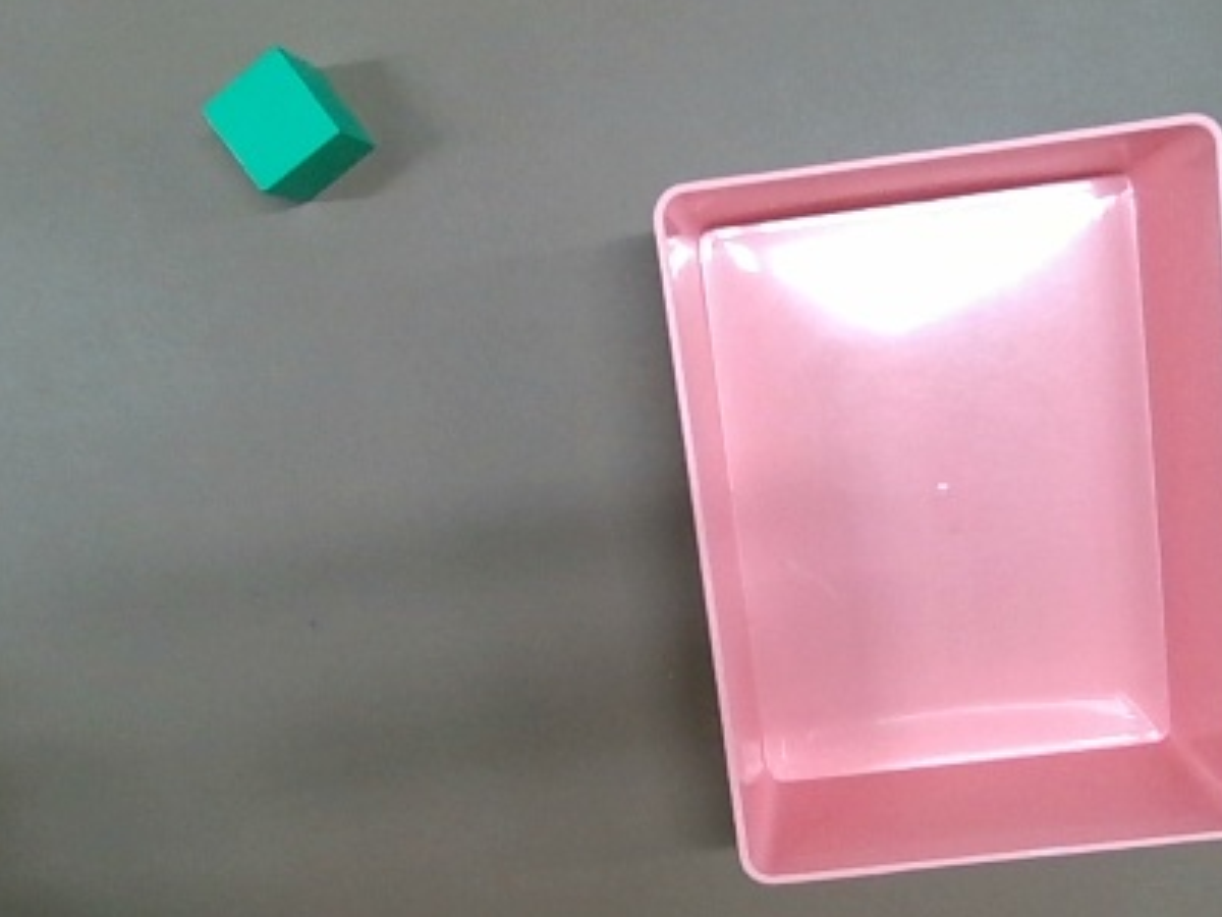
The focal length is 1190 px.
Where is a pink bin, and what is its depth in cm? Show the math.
Pixel: (1211, 475)
Edge pixels: (936, 153), (1023, 857)
Apparent size = √((1023 − 936)² + (857 − 153)²) = 709 px
Actual size ≈ 32.6 cm
Distance = focal length × actual size ÷ apparent size = 1190 × 32.6 ÷ 709 = 54.7 cm
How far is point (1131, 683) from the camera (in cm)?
63.2
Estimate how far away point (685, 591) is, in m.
0.64
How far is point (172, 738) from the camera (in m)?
0.67
